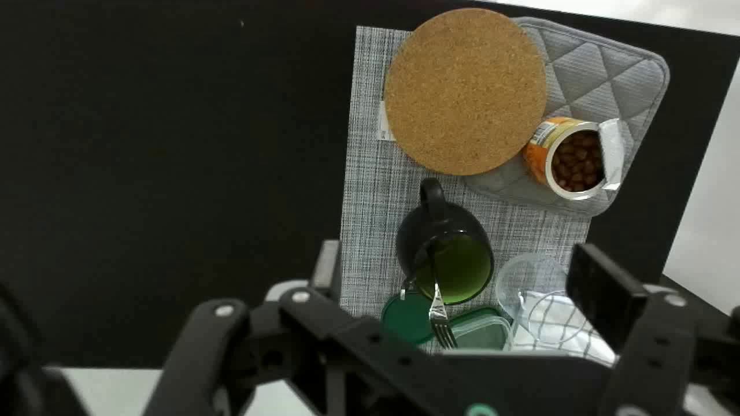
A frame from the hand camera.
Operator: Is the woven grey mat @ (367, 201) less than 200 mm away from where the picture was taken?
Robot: no
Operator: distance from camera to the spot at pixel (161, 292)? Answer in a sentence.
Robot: Looking through the camera, the spot at pixel (161, 292) is about 539 mm away.
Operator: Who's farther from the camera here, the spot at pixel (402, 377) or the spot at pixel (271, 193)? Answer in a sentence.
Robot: Of the spot at pixel (402, 377) and the spot at pixel (271, 193), the more distant from the viewpoint is the spot at pixel (271, 193).
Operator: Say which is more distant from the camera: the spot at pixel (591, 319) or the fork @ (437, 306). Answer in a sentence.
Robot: Depth comparison of the spot at pixel (591, 319) and the fork @ (437, 306): the farther is the fork @ (437, 306).
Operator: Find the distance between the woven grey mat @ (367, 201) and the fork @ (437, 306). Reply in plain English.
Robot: Straight-line distance, the woven grey mat @ (367, 201) to the fork @ (437, 306): 151 mm.
